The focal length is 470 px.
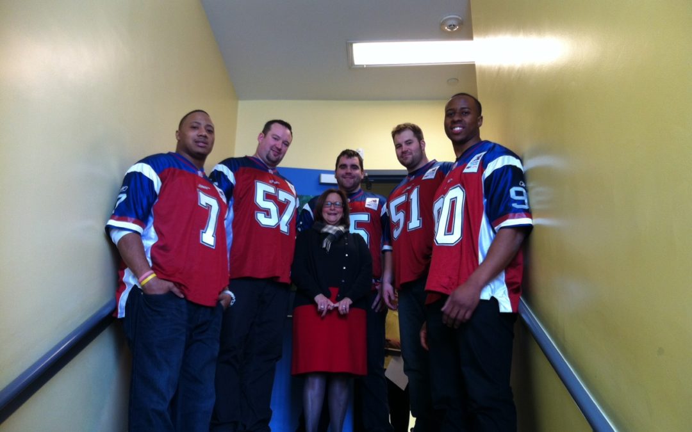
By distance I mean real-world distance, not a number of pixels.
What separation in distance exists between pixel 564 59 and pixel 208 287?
1.60m

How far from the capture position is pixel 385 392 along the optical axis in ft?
8.16

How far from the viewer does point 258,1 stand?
366cm

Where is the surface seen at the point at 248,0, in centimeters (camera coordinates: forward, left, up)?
(366, 76, 167)

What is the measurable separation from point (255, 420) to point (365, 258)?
0.98 metres

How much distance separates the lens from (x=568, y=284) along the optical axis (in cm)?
149

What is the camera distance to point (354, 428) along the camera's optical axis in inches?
105

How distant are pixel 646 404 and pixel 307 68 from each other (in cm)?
401

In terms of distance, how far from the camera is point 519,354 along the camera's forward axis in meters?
1.99

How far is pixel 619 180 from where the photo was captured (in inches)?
45.8

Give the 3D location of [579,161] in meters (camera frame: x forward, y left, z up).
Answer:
(1.42, -0.70, 0.16)

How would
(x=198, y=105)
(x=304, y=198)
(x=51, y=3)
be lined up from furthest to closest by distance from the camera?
(x=304, y=198), (x=198, y=105), (x=51, y=3)

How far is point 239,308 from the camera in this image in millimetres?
2295

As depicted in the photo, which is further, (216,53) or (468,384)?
(216,53)

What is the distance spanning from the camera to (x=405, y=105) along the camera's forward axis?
16.4 ft

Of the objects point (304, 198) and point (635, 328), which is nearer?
point (635, 328)

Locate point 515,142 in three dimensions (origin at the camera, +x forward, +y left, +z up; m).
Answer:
(2.12, -0.76, 0.33)

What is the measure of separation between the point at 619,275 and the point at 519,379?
100cm

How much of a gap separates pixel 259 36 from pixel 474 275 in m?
3.16

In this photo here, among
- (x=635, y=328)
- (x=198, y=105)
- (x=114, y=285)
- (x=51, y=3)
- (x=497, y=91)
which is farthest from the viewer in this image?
(x=198, y=105)

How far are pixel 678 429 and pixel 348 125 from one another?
4.26m

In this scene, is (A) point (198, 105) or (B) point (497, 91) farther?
(A) point (198, 105)

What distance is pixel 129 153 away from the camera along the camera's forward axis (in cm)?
228
